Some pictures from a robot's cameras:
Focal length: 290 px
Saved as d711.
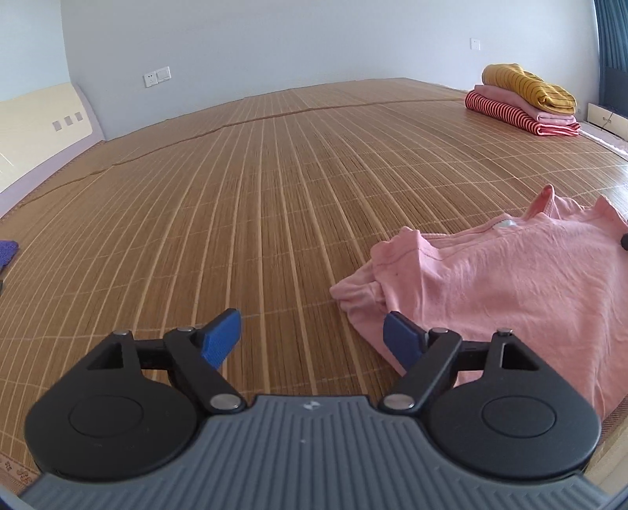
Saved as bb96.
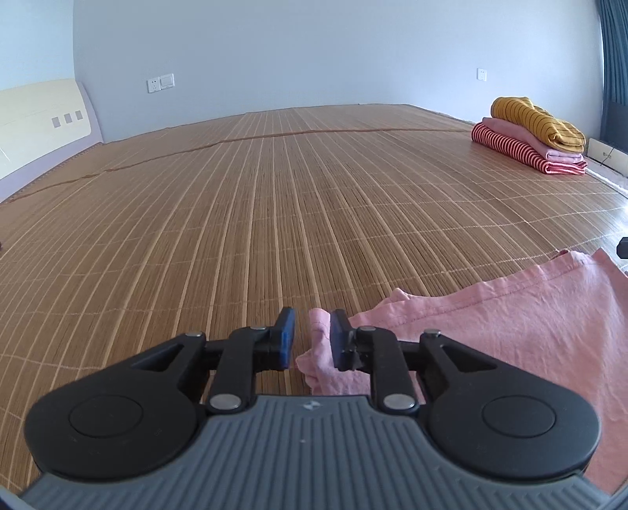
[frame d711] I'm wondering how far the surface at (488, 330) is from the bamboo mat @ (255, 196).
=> 28.6 centimetres
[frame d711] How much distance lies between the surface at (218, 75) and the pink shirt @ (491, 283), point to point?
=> 175.1 centimetres
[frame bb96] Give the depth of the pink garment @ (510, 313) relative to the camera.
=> 19.5 centimetres
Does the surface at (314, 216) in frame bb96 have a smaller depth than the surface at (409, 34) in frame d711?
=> yes
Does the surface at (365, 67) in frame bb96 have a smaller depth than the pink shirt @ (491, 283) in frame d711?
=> no
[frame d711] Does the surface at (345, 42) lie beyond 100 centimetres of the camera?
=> yes
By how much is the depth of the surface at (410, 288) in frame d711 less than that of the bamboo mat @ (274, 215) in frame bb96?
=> 16.2 centimetres
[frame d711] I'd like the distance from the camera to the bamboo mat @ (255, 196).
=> 34.8 centimetres
